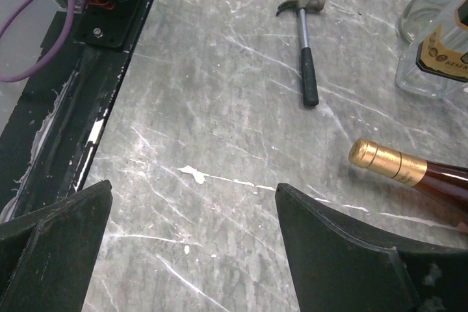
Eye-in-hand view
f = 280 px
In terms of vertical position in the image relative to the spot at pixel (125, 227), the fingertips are further up.
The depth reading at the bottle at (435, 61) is 0.300 m.
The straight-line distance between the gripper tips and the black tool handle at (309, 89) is 0.258 m.
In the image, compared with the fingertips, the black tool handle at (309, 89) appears higher.
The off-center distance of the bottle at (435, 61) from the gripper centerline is 0.255 m right.
